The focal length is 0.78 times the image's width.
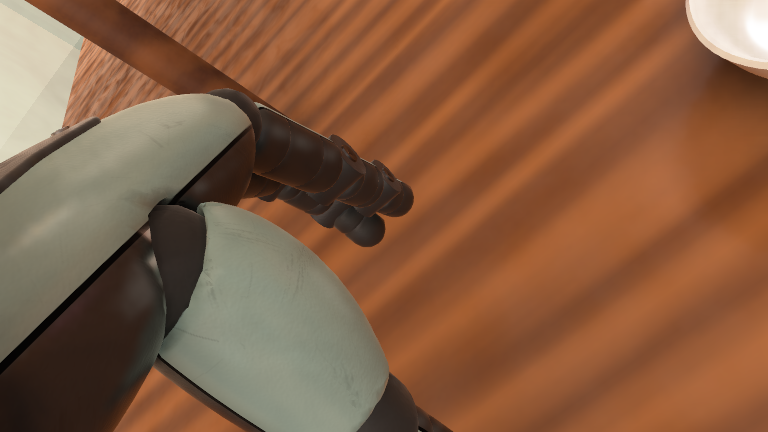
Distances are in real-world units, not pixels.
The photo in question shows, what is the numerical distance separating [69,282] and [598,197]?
18.8 cm

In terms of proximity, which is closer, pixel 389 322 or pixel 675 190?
pixel 675 190

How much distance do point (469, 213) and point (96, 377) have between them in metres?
0.206

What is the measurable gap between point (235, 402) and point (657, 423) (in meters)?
0.135

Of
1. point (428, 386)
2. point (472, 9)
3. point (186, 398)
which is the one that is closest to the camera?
point (428, 386)

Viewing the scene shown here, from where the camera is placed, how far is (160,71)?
0.329 metres

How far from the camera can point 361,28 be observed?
1.304 feet

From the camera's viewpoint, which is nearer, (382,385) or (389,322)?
(382,385)

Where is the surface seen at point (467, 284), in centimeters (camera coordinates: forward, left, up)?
(23.9, -3.3, -2.7)

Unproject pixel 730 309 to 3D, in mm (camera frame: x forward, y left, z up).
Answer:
(169, -96, -26)

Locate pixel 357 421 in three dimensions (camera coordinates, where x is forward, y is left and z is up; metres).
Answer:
(0.085, 0.004, -0.029)

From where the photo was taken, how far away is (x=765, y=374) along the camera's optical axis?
156mm

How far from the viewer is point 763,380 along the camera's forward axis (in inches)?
6.14

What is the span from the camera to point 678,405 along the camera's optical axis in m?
0.167

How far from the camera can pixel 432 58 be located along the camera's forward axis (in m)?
0.325

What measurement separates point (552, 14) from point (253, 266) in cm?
23.8

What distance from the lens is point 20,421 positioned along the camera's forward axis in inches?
2.12

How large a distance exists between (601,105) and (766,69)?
71 mm

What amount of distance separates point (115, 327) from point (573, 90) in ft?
0.716

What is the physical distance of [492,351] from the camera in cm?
21.7

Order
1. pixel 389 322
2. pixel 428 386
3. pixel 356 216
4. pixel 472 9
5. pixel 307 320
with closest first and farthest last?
pixel 307 320, pixel 356 216, pixel 428 386, pixel 389 322, pixel 472 9

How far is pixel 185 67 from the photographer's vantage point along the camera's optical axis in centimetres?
33.4

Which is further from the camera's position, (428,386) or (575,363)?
(428,386)
